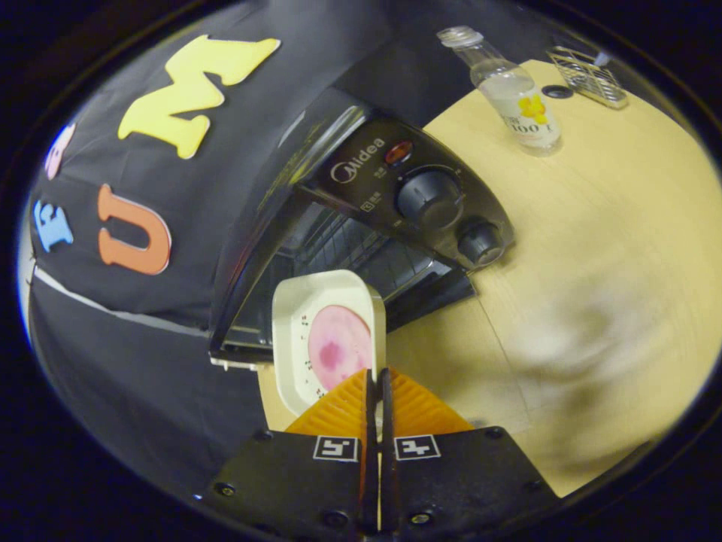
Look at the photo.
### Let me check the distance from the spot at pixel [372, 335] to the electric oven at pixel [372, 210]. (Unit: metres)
0.082 m

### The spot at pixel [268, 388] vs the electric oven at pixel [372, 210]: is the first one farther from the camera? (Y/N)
Y

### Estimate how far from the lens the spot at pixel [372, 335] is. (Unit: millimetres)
135 mm

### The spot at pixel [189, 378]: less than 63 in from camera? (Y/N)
Y

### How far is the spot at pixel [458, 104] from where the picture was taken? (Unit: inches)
12.6 in

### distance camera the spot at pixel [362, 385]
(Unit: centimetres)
12.0 cm

